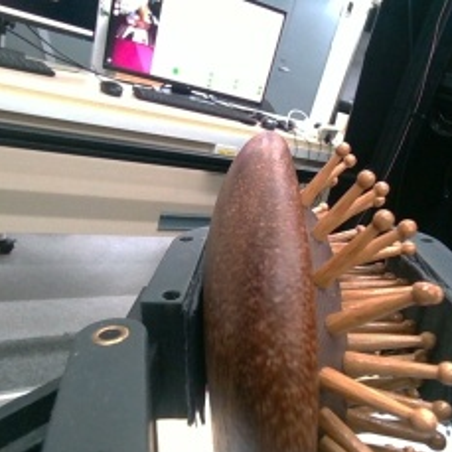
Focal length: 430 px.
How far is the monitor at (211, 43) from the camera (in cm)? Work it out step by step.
True size ≈ 59.3 cm
Edges: (109, 21), (273, 57)
Size in the image = √((273 - 109)² + (57 - 21)²) = 168 px
Distance = focal length × true size / size in the image = 430 × 59.3 / 168 = 151.8 cm
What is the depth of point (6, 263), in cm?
159.6
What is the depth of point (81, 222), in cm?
130.7
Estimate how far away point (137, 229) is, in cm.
140.9
